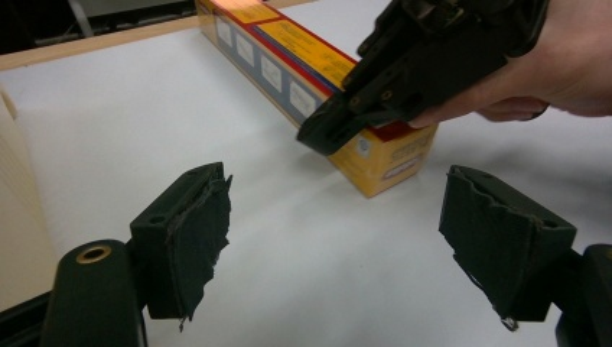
Seen from the camera, pixel x=15, y=46 lies further off than pixel x=557, y=97 by about 90 centimetres.
The camera sees pixel x=142, y=106 at a depth of 29 centimetres.
Pixel x=589, y=206 has a depth from the camera of 23 centimetres.
Comparing pixel x=276, y=62 and pixel x=414, y=278, the smaller distance from the camera belongs to pixel x=414, y=278.
